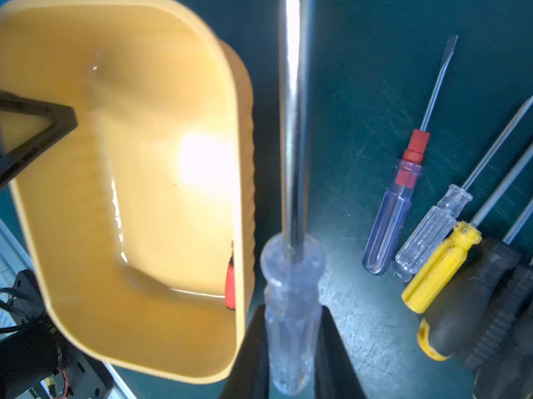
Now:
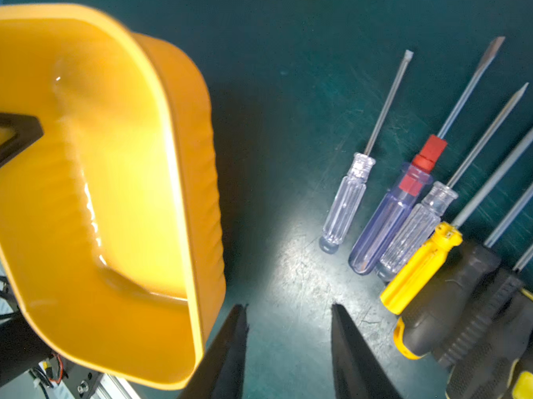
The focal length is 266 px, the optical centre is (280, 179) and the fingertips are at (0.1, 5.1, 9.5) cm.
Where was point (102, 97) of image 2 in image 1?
[138, 91]
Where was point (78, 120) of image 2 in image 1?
[110, 113]
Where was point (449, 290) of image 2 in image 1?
[473, 288]
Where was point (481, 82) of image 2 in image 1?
[494, 90]
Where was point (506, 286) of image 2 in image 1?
[525, 281]
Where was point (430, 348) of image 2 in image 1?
[456, 348]
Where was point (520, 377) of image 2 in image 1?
out of view
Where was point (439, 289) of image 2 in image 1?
[462, 288]
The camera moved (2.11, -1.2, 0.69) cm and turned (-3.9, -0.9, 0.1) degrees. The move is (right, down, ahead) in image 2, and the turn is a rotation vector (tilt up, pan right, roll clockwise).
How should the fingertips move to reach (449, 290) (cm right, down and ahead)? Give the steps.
Match in image 1: (473, 288)
Lens distortion: small
Without the rotation = (473, 288) rotated by (3.9, 0.9, -0.1) degrees = (475, 268)
Parallax in x = 475 - 449 = 26 px
Pixels from centre = 475 - 280 = 195 px
Depth = (focal length · move right - pixels from centre · move ahead) / parallax = (266 · 2.11 - 195 · 0.69) / 26 = (561.26 - 134.55) / 26 = 426.71 / 26 = 16.4 cm
Right of the camera ≈ 10.5 cm
Down from the camera ≈ 6.4 cm
From the fingertips = (right, down, depth) - fingertips = (10.5, 6.4, 16.4) - (0.1, 5.1, 9.5) = (10.4, 1.3, 6.9) cm
Between the fingers? no
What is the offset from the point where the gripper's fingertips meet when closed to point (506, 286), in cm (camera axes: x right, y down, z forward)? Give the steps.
Match in image 1: (525, 281)
Lens distortion: small
Without the rotation = (525, 281) rotated by (3.9, 0.9, -0.1) degrees = (527, 262)
Parallax in y = 262 - 286 = -24 px
Pixels from centre = 262 - 179 = 83 px
Depth = (focal length · move down - pixels from centre · move ahead) / parallax = (266 · (-1.2) - 83 · 0.69) / (-24) = (-319.2 - 57.27) / (-24) = -376.47 / (-24) = 15.7 cm
Right of the camera ≈ 13.4 cm
Down from the camera ≈ 5.9 cm
From the fingertips = (right, down, depth) - fingertips = (13.4, 5.9, 15.7) - (0.1, 5.1, 9.5) = (13.3, 0.8, 6.2) cm
Between the fingers? no
